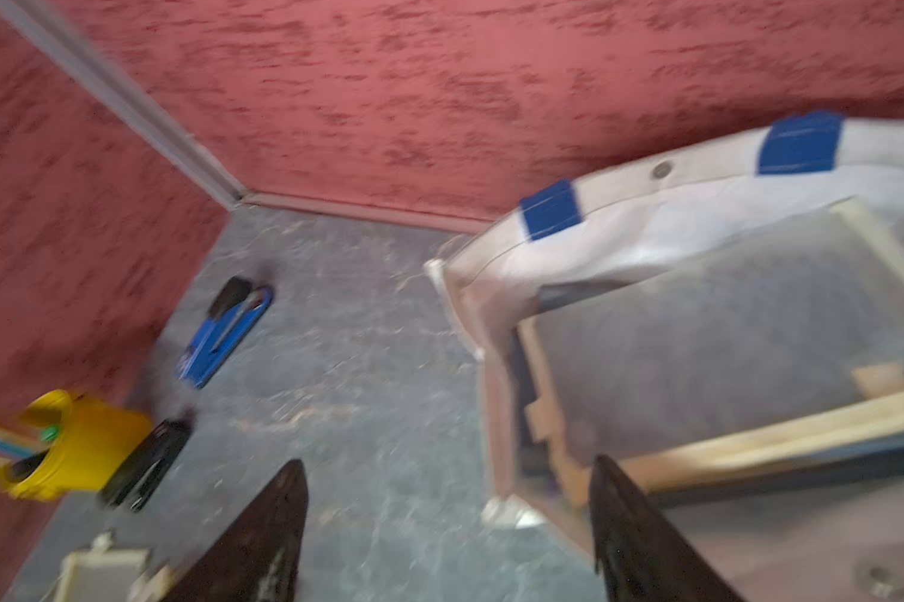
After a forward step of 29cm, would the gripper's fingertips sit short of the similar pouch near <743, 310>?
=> No
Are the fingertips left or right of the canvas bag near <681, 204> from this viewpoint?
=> left
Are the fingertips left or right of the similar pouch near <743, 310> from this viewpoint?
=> left
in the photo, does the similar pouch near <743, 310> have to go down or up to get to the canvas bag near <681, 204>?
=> up
